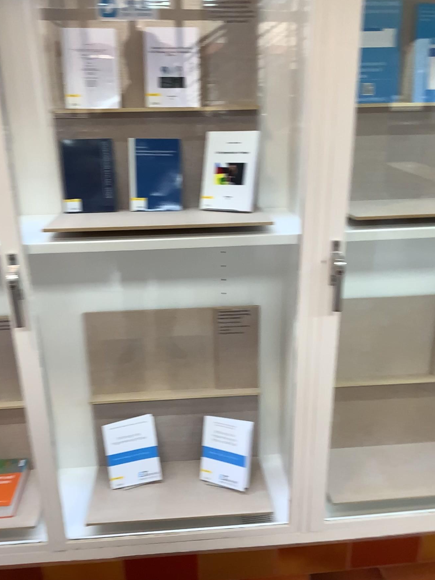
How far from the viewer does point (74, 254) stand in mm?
1672

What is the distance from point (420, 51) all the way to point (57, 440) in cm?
176

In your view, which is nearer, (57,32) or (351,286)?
(57,32)

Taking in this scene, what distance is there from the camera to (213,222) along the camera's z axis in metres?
1.39

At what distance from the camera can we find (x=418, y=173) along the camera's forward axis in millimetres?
1687

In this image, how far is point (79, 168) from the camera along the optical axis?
1543 millimetres

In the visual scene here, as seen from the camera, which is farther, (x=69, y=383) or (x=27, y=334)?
(x=69, y=383)

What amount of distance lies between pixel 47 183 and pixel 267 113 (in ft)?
2.28

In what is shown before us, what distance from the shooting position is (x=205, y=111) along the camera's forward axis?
1.54 meters

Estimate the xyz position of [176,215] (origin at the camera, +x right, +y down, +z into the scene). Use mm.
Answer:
(-112, -202, 1422)

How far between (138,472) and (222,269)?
2.56 ft

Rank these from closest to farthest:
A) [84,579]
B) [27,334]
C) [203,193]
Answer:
[27,334], [203,193], [84,579]

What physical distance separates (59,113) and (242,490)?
1353mm

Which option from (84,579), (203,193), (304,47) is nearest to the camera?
(304,47)

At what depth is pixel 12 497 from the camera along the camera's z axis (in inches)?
67.7

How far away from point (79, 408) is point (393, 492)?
45.0 inches

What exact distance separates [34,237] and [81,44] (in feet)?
1.86

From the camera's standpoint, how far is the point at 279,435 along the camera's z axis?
67.4 inches

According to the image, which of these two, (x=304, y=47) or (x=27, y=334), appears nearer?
(x=304, y=47)

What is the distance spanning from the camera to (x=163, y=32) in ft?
4.87

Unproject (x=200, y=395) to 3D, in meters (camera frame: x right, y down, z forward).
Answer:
(-0.06, 0.38, 1.89)

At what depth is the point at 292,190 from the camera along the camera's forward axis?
1360 mm

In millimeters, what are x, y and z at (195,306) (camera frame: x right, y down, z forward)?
(-74, 58, 1796)
